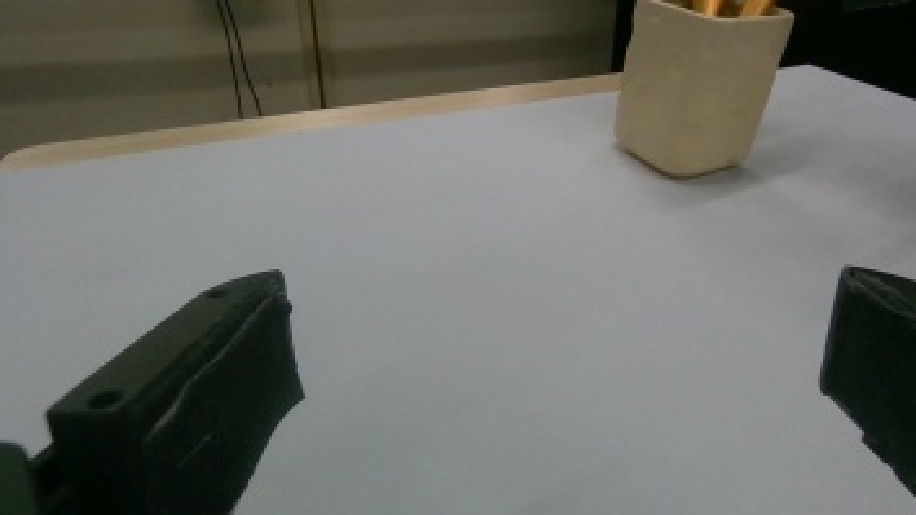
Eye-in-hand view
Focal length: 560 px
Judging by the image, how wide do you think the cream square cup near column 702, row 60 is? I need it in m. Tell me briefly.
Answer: Edge to edge, the cream square cup near column 702, row 60 spans 0.097 m.
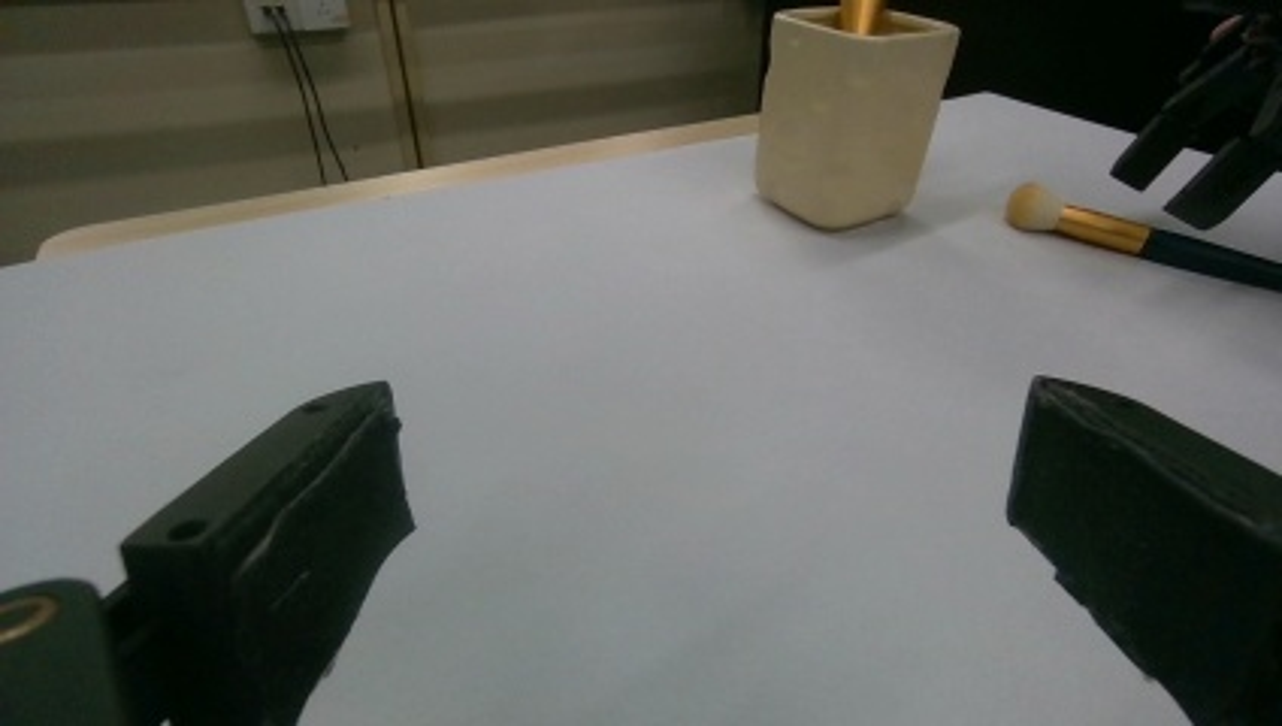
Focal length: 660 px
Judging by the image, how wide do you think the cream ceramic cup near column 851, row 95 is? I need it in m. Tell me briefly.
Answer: Edge to edge, the cream ceramic cup near column 851, row 95 spans 0.094 m.
